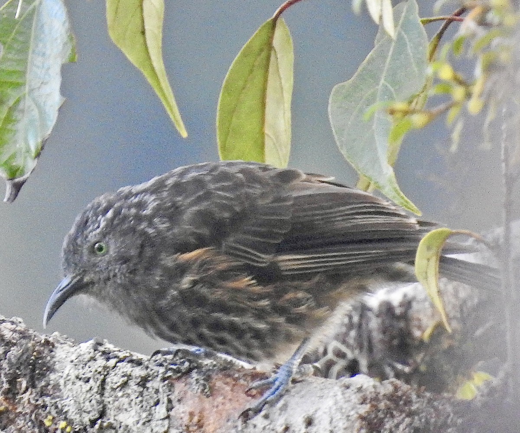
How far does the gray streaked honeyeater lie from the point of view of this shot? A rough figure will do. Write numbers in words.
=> thirty-two centimetres
